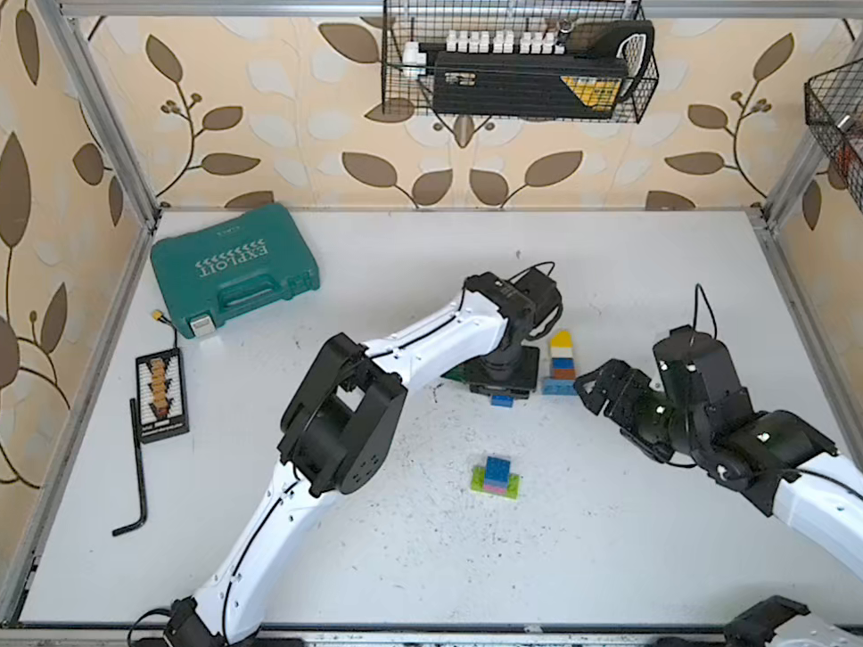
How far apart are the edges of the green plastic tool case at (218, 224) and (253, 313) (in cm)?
18.0
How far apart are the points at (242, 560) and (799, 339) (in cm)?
90.6
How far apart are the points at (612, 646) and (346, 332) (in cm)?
56.8
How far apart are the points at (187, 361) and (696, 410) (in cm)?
75.8
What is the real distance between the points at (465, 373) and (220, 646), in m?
0.431
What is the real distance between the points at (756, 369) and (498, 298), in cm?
52.8
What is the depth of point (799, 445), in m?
0.561
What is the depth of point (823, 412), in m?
0.974
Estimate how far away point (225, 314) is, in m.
1.049
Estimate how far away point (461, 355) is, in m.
0.692
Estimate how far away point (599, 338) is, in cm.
106.5
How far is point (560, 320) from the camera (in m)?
0.851
